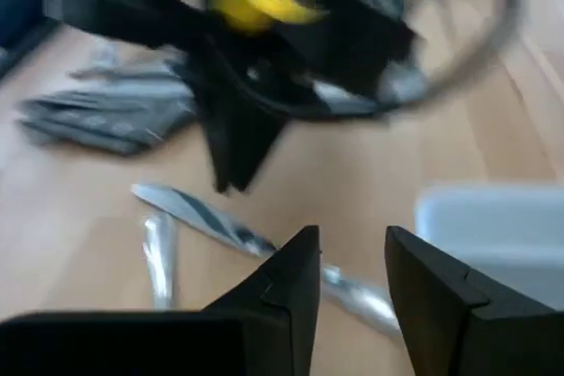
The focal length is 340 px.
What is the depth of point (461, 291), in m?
0.066
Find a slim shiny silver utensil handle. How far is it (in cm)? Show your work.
Pixel: (161, 228)
Opposite edges: (146, 261), (174, 261)
Apparent size = 174 − 146 = 28 px
True size ≈ 1.9 cm
Depth = focal length × true size / apparent size = 340 × 1.9 / 28 = 23.1 cm
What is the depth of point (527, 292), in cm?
18.9
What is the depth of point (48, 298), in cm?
20.9
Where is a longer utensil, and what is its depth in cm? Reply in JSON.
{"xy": [360, 298], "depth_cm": 19.8}
